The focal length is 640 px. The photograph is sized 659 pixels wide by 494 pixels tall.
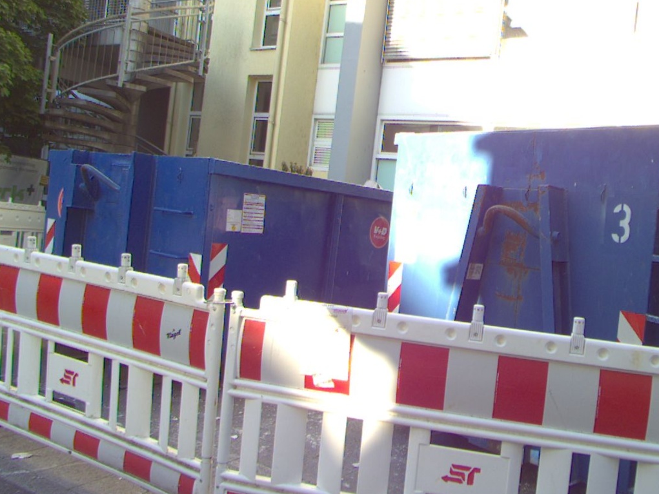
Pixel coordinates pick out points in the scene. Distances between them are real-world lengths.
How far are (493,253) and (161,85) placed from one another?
837 cm

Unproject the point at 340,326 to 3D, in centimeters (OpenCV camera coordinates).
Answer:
(11, 71, 594)

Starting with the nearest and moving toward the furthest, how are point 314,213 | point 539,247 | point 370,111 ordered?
point 539,247
point 314,213
point 370,111

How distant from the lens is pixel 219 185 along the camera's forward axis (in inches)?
532

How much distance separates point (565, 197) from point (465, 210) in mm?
751

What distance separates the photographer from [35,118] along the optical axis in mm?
12241

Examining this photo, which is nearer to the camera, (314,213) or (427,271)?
(427,271)

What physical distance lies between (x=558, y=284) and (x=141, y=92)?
28.9 ft

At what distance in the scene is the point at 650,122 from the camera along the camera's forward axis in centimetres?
920

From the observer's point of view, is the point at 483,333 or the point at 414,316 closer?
the point at 483,333

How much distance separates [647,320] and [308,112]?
10.8 metres

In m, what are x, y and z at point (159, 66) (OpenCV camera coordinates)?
(-2.84, -2.97, 11.45)

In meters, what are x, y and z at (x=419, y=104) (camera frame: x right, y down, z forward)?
(1.68, -2.57, 11.76)

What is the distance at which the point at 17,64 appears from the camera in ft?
35.2

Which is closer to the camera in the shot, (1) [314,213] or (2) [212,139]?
(1) [314,213]

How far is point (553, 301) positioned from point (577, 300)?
0.18 meters

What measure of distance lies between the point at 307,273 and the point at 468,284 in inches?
74.7

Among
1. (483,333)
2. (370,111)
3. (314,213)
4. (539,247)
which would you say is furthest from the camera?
(370,111)

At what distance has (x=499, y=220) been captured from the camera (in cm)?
379

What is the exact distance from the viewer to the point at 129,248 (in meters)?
5.08

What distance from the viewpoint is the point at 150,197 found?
5154 mm

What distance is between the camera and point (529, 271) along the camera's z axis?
367cm

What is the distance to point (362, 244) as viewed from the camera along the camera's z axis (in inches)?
233
